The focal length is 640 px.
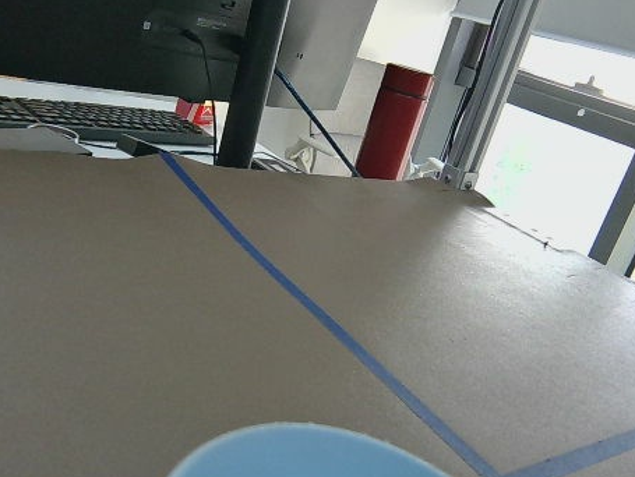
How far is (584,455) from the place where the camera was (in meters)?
0.383

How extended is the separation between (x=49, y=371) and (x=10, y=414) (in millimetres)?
40

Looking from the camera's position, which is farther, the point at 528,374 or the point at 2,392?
the point at 528,374

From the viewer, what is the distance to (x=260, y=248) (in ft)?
1.844

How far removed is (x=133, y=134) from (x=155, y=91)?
16.3 cm

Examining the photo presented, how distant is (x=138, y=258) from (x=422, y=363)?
22.2cm

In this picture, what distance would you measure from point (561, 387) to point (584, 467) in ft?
0.308

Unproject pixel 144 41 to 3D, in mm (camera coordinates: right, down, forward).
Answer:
(-171, -195, 623)

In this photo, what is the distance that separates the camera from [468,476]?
13.26 inches

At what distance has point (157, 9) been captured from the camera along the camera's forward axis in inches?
24.29

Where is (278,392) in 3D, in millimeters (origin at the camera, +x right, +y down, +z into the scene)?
(-22, 87, 366)

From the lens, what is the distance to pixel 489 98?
2.641 ft

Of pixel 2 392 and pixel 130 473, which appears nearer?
pixel 130 473

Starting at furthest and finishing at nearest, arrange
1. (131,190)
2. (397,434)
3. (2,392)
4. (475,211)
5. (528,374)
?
(475,211)
(131,190)
(528,374)
(397,434)
(2,392)

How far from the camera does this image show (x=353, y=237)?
2.141ft

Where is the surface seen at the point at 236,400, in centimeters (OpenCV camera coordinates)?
(-4.4, 8.7, 34.7)

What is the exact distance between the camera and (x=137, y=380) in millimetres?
342

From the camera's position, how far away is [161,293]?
443mm

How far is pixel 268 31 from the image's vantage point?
66.7 centimetres

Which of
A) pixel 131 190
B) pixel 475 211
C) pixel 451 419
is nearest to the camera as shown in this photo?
pixel 451 419

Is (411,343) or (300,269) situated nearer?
(411,343)

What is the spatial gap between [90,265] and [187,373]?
142 mm

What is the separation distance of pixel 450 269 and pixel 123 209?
12.39 inches
